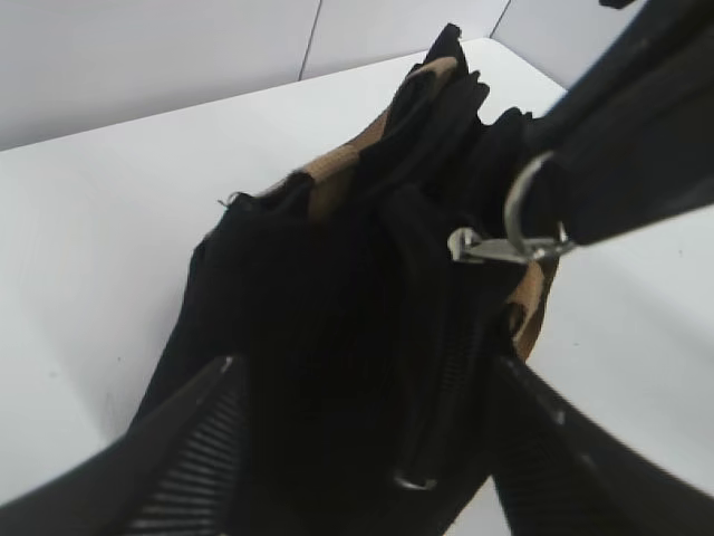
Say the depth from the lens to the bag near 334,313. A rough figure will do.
7 inches.
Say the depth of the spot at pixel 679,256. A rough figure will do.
22 inches.
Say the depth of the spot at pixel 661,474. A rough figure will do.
3 inches.
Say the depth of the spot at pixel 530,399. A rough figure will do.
4 inches.
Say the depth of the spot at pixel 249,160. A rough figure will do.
19 inches.
